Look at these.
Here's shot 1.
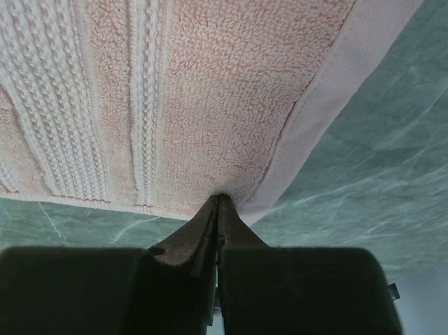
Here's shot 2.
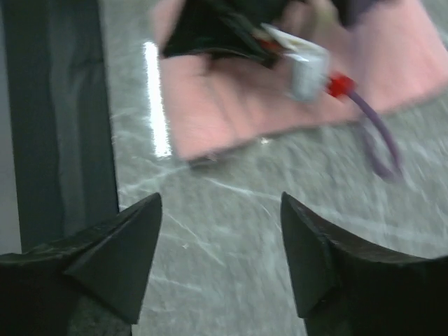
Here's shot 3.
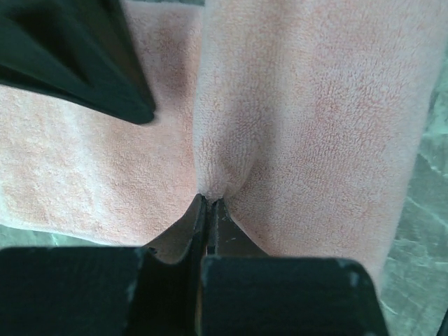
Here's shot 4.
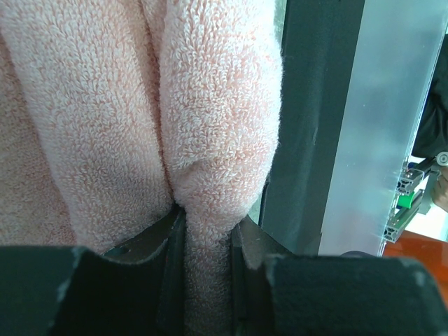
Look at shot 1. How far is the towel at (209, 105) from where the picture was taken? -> 100 mm.
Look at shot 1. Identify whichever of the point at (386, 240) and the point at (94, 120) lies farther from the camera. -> The point at (386, 240).
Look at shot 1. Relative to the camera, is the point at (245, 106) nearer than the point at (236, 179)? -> Yes.
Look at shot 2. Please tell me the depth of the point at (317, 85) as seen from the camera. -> 238 mm.
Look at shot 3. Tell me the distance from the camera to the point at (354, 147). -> 163 mm.
